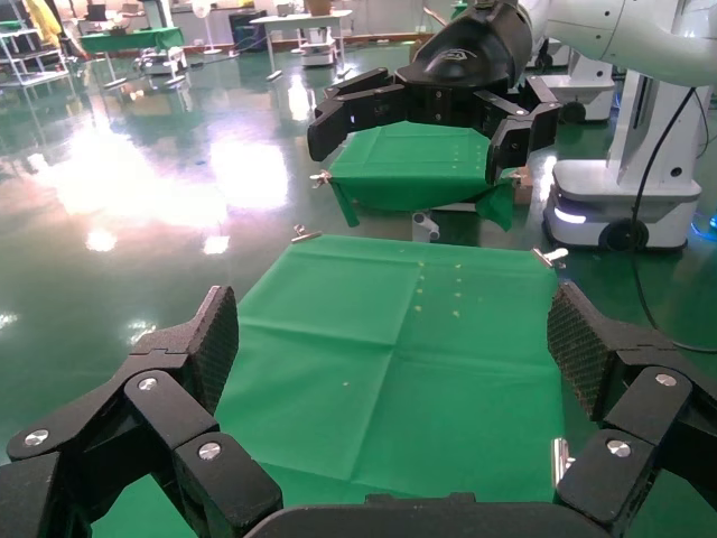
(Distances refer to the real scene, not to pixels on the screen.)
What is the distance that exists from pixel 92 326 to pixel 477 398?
1.472 meters

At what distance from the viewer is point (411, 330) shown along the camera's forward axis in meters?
0.838

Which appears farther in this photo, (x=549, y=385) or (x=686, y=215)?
(x=686, y=215)

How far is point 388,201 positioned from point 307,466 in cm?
97.0

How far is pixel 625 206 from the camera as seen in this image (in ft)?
6.319

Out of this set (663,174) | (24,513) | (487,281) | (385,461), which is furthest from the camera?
(663,174)

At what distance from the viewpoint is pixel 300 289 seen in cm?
93.6

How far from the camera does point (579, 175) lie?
2090mm

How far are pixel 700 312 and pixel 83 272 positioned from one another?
2291mm

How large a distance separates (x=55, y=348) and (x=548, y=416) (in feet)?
5.135

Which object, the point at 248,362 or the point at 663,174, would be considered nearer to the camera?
the point at 248,362

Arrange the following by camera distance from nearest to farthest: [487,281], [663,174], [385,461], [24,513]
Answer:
[24,513] → [385,461] → [487,281] → [663,174]

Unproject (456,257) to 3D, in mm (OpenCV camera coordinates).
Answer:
(208, -25, 1036)

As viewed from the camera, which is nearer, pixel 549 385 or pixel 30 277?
pixel 549 385

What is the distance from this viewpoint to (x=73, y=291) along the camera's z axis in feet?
6.116

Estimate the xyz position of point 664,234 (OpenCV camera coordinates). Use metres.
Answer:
(1.210, -0.135, 1.908)

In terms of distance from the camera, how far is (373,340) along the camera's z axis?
0.821 m

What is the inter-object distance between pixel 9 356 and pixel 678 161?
2.336 m

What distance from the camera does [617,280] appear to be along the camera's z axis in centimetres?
181.0

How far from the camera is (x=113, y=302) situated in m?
1.812

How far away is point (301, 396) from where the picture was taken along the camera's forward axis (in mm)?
719

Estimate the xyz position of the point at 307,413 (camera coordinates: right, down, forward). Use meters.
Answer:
(-0.073, 0.206, 0.693)

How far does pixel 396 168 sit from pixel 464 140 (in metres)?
0.344
